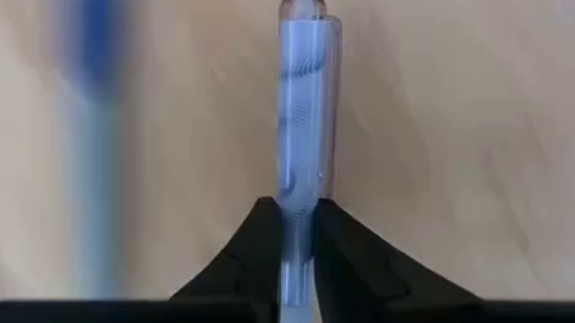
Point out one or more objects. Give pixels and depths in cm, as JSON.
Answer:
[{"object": "table", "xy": [480, 104], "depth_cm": 11.3}]

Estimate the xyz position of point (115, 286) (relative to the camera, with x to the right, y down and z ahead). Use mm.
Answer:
(-59, 43, 138)

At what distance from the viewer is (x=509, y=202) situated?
0.389 feet

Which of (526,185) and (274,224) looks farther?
(526,185)

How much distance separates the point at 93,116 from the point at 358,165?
8.3 centimetres

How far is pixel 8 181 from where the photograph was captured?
133 mm

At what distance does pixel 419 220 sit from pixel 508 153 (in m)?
0.030

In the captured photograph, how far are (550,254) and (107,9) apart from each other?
0.144 meters

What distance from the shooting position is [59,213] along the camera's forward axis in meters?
0.134

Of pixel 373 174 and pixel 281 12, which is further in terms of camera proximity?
pixel 373 174

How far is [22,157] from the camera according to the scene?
5.12 inches

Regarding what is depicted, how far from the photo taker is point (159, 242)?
0.132 metres

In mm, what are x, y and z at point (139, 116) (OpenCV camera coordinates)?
(-46, -14, 123)

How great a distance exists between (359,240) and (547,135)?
2.64 inches

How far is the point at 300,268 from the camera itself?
99 millimetres

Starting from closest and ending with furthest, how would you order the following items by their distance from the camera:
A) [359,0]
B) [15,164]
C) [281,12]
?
1. [281,12]
2. [359,0]
3. [15,164]

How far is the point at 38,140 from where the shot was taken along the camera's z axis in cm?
12.8

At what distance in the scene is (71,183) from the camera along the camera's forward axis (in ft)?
0.428
